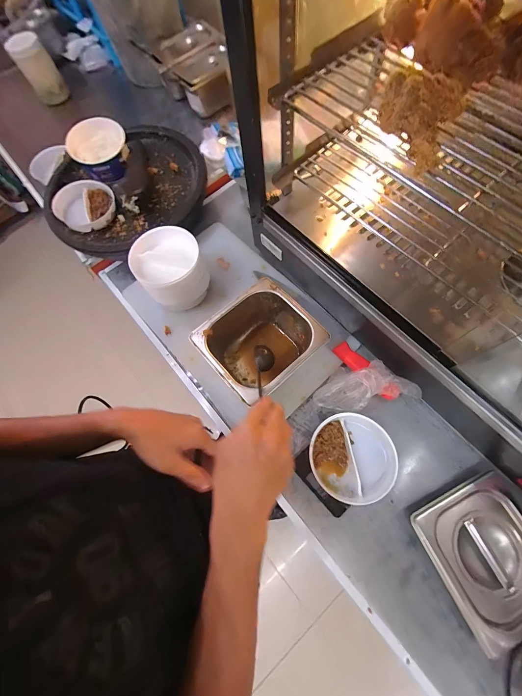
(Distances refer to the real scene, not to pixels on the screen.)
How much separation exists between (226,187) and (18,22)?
0.89 meters

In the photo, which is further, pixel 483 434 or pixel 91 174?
pixel 91 174

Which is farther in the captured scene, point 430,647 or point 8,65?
point 8,65

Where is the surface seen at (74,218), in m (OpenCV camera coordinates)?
(-0.408, -0.283, 0.618)

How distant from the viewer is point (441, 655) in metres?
0.38

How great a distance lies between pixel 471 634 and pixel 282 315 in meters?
0.53

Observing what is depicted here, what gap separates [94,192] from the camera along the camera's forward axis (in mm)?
640

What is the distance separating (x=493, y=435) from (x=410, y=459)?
0.14 m

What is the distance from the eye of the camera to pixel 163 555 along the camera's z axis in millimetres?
276

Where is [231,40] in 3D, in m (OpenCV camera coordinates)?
(-0.033, -0.346, 0.318)

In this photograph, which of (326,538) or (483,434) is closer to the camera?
(326,538)

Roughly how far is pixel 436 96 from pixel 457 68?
10.2 centimetres

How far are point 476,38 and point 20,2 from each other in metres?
1.34

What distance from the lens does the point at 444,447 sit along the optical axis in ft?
1.57

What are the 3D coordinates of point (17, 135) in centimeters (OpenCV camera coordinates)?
(-70.5, -61.6, 81.9)

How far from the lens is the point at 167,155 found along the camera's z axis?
694mm

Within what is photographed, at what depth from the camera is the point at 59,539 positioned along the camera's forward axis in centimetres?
21.5

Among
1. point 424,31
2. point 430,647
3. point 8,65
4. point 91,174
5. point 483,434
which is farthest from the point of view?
point 8,65

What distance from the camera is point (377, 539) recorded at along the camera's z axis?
428 millimetres

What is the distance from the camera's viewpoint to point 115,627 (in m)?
0.20

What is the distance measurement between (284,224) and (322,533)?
52.1 centimetres

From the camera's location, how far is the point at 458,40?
0.32 m

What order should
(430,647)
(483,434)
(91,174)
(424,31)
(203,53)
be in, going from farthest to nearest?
(203,53) > (91,174) > (483,434) > (430,647) > (424,31)
